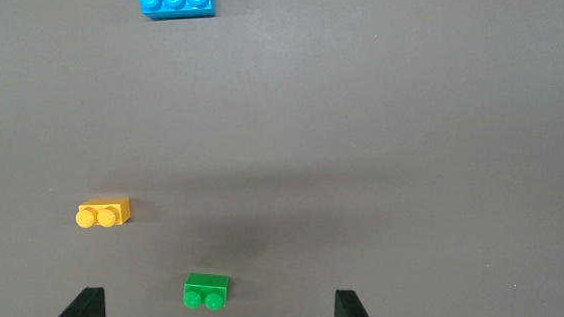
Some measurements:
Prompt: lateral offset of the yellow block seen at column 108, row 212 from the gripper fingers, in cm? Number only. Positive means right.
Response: -18.5

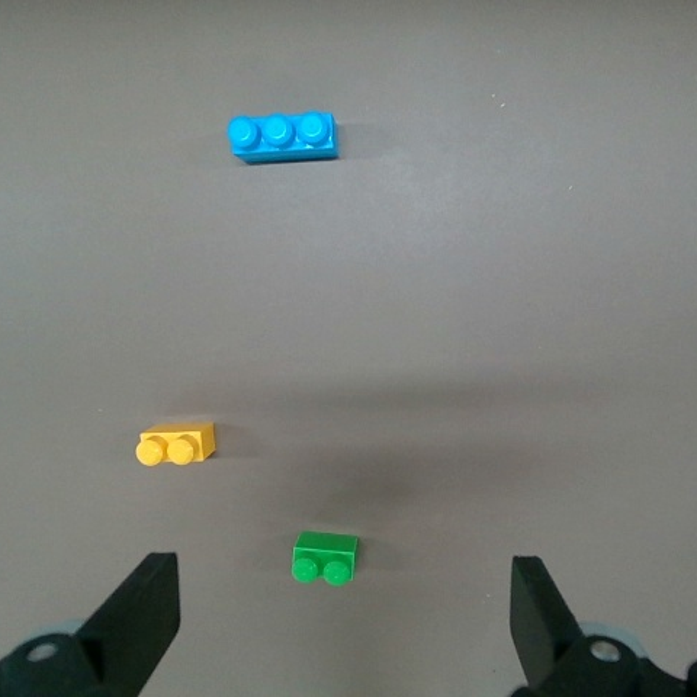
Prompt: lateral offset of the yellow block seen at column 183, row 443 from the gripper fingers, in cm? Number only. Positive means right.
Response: -18.5

